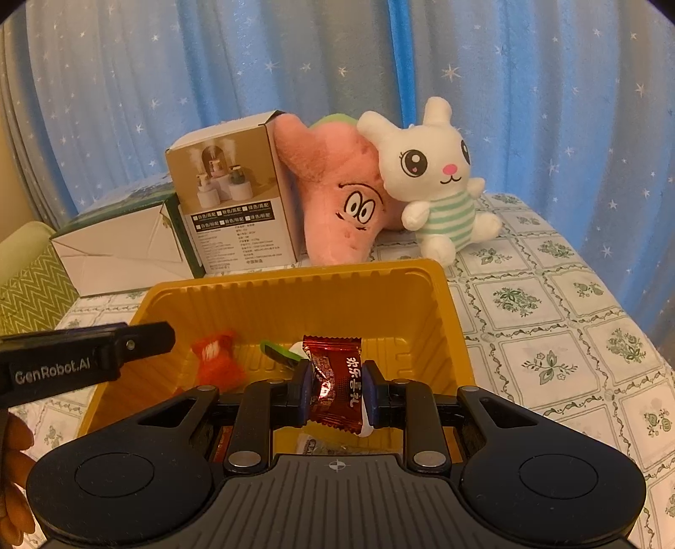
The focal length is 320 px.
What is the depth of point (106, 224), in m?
0.346
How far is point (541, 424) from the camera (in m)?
0.061
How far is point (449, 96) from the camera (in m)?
0.415
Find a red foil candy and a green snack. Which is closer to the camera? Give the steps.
Red foil candy: at (336, 357), depth: about 14.4 cm
Green snack: at (270, 349), depth: about 23.9 cm
Compare the depths: 14.4 < 23.9
Closer: red foil candy
